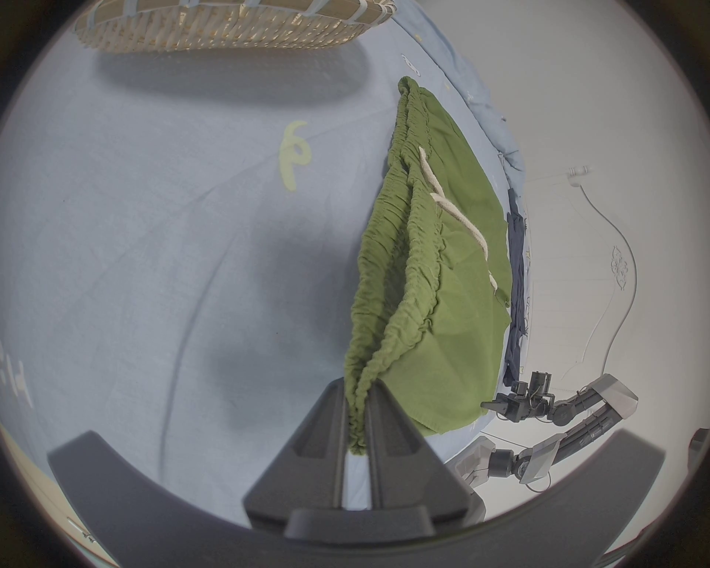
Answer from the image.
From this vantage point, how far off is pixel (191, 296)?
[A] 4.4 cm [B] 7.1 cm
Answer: B
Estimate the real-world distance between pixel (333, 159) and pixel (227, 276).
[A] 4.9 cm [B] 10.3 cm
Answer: B
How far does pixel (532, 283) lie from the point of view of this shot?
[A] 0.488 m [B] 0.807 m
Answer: B
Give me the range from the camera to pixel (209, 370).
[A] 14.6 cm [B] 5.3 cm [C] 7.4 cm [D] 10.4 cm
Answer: C
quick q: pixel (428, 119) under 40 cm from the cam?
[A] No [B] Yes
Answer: B
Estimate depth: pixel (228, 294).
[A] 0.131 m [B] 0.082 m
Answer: B
